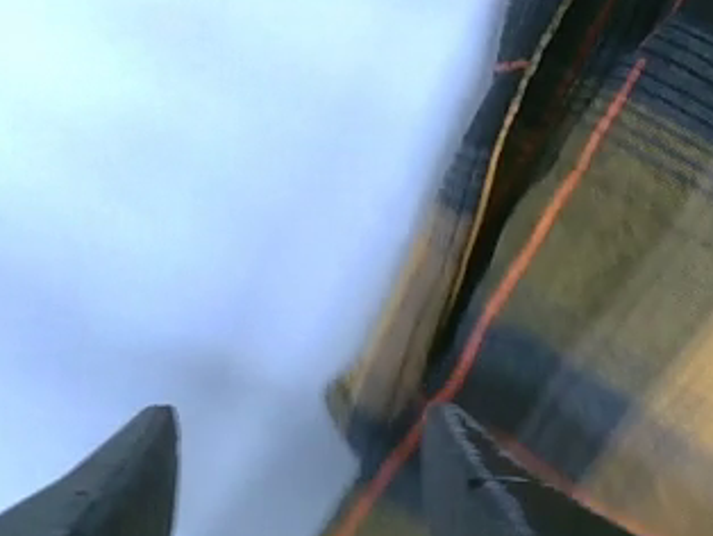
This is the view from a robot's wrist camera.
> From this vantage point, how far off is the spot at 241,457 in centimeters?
24.3 cm
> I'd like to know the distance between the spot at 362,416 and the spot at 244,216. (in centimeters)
6.2 cm
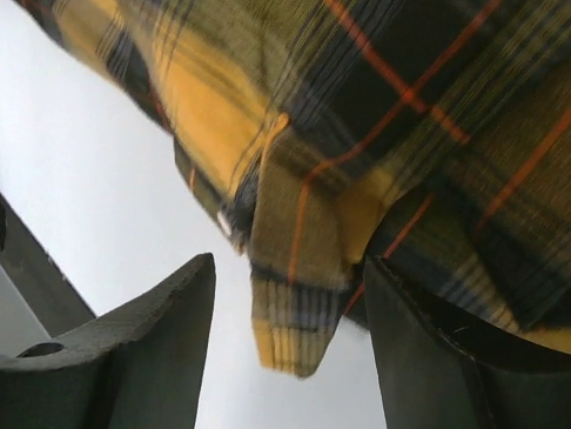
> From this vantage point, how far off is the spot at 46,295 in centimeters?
50.2 cm
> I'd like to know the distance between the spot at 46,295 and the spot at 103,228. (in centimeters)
19.6 cm
